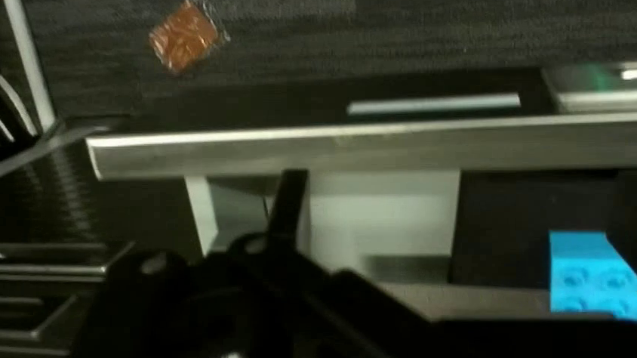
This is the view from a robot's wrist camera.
true width of the orange packet = 113 mm
estimated depth of the orange packet = 1151 mm
